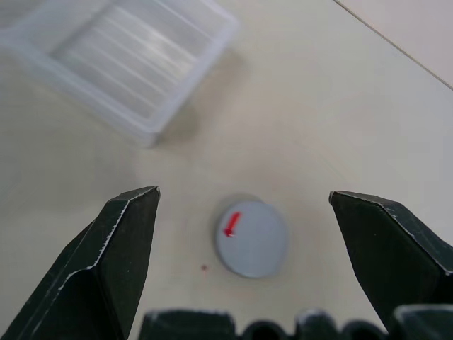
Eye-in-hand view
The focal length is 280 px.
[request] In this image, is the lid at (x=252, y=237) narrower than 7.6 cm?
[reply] Yes
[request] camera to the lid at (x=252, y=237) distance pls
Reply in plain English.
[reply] Seen from the camera, the lid at (x=252, y=237) lies at a depth of 17.2 cm.
